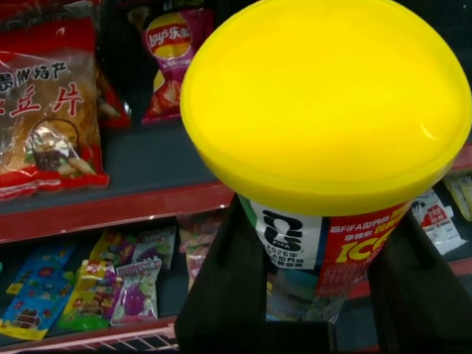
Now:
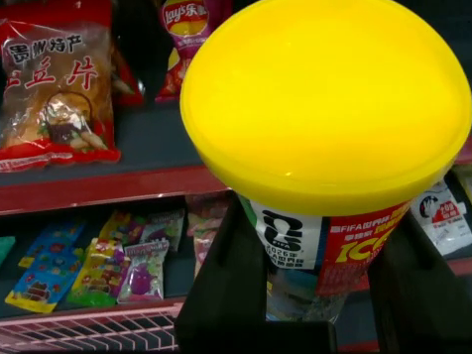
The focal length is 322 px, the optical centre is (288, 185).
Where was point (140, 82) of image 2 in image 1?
[126, 104]
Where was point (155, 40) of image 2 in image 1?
[139, 63]
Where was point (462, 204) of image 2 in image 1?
[449, 208]
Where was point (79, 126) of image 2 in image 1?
[66, 152]
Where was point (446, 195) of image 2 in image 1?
[433, 200]
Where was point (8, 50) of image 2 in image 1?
out of view
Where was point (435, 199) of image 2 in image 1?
[423, 204]
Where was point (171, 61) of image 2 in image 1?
[156, 83]
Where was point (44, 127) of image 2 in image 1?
[30, 155]
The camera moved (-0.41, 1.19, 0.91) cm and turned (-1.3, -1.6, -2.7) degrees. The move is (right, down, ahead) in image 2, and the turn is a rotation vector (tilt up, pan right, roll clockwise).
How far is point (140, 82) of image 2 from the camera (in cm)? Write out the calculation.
Same point in image 1: (126, 104)
Lens distortion: small
Without the rotation = (126, 104) rotated by (1.3, 1.6, 2.7) degrees = (140, 90)
Disparity in y = 90 − 82 = 8 px, too small to triangulate
Depth ≈ 56.7 cm
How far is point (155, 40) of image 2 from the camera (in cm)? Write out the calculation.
Same point in image 1: (139, 63)
Lens distortion: small
Without the rotation = (139, 63) rotated by (1.3, 1.6, 2.7) degrees = (155, 49)
Disparity in y = 49 − 40 = 9 px, too small to triangulate
Depth ≈ 58.7 cm
